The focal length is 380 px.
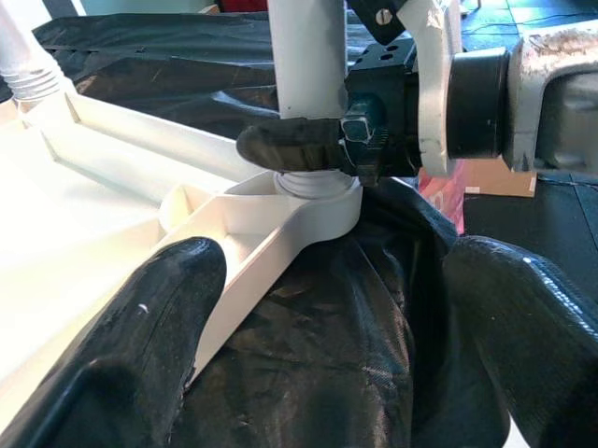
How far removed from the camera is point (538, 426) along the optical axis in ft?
0.224

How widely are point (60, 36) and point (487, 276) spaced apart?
0.683 metres

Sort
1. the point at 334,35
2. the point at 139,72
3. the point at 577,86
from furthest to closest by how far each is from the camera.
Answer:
the point at 139,72 → the point at 334,35 → the point at 577,86

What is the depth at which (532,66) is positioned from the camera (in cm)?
13.3

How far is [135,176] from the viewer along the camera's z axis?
0.252 m

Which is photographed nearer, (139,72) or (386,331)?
(386,331)

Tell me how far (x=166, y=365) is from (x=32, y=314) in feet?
0.517

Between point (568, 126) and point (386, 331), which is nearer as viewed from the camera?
point (568, 126)

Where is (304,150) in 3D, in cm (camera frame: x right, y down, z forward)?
(0.0, -3.4, 17.9)

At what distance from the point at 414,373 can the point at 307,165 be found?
0.108 meters

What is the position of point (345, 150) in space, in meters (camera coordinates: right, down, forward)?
(0.018, -0.033, 0.170)

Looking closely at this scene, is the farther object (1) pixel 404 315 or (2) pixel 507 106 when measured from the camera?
(1) pixel 404 315

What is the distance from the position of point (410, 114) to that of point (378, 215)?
74 millimetres

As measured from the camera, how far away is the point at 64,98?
0.321m

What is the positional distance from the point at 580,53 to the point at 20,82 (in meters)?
0.398

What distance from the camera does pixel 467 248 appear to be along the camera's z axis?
0.297 ft

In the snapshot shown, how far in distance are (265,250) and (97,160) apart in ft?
0.554

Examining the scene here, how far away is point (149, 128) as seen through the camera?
28.0cm

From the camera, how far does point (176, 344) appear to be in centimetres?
7.2

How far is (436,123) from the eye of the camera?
150 mm

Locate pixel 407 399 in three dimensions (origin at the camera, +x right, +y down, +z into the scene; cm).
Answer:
(4.2, 7.1, 15.4)

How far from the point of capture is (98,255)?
7.99 inches

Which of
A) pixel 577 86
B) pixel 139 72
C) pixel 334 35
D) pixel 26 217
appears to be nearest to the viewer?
pixel 577 86
